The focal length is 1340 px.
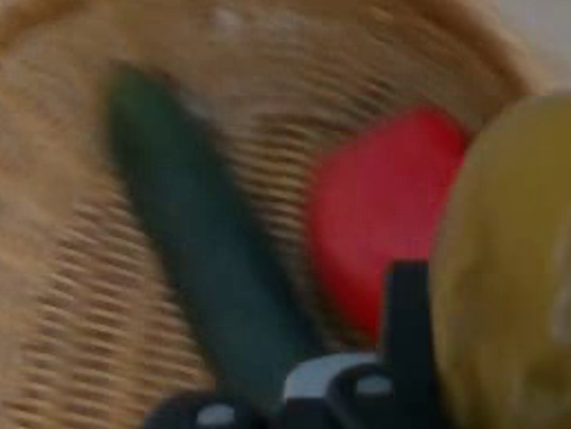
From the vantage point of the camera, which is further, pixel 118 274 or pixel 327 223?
pixel 118 274

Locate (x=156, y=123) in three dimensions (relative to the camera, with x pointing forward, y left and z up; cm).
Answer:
(48.7, 4.7, 3.3)

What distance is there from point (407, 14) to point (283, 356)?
0.126 metres

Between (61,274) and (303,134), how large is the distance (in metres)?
0.104

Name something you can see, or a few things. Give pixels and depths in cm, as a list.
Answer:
- cucumber (205, 232): 45.2 cm
- red fruit (392, 196): 41.1 cm

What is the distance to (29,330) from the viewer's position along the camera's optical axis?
0.504 metres

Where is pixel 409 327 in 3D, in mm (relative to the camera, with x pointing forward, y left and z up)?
(154, -14, -13)

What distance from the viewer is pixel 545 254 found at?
13.7cm

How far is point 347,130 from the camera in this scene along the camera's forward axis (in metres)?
0.491

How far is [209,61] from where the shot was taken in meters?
0.508

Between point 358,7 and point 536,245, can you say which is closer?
point 536,245

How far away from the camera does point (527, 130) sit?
0.154 metres

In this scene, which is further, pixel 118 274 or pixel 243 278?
pixel 118 274

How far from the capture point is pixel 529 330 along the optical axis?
0.444 feet

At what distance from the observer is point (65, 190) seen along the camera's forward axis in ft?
1.697

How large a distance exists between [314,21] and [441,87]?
0.186 ft

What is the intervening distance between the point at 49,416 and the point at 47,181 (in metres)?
0.088

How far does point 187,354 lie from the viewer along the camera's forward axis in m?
0.487
